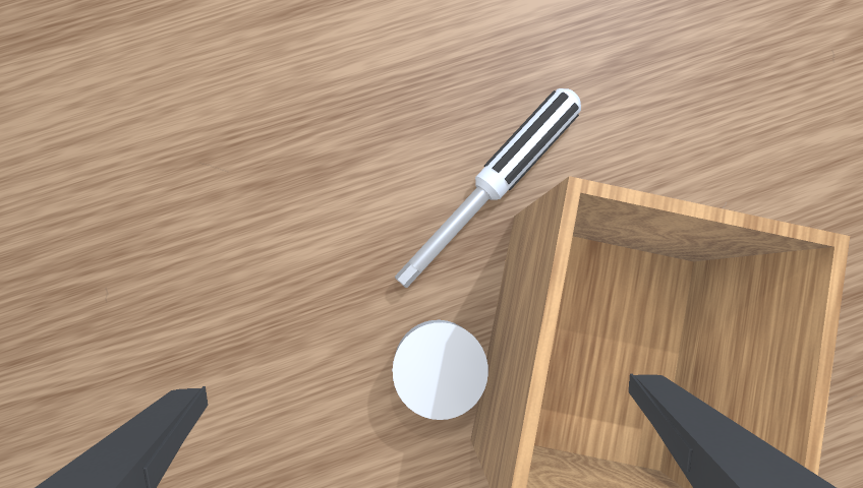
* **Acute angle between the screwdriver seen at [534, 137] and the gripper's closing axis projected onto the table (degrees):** 46
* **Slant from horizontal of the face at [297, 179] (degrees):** 0
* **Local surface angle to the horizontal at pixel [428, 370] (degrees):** 0
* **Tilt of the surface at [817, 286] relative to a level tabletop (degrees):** 90
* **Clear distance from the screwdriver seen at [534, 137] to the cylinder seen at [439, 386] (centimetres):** 1.9
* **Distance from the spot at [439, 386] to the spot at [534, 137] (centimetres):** 12.6
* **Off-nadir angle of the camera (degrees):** 6
